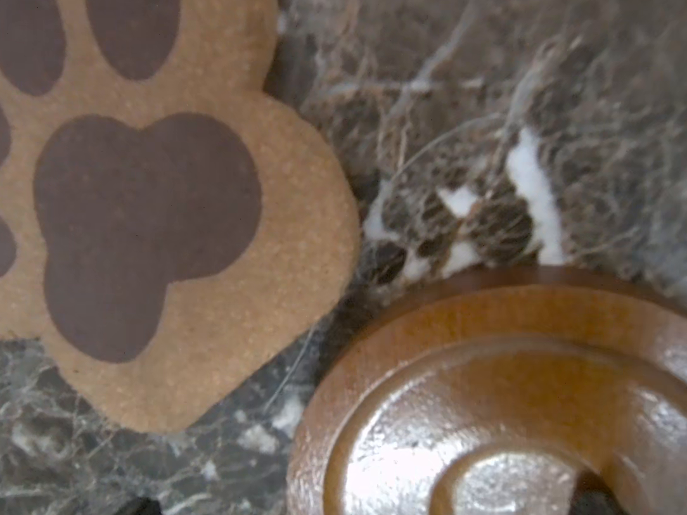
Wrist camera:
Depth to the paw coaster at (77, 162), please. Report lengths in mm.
Approx. 96mm
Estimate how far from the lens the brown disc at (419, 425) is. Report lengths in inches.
Approx. 4in
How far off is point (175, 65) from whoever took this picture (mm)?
Approx. 85mm
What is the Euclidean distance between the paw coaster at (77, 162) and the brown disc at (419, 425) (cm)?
Approx. 9cm
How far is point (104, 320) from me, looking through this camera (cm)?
Approx. 11cm
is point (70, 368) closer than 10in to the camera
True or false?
True
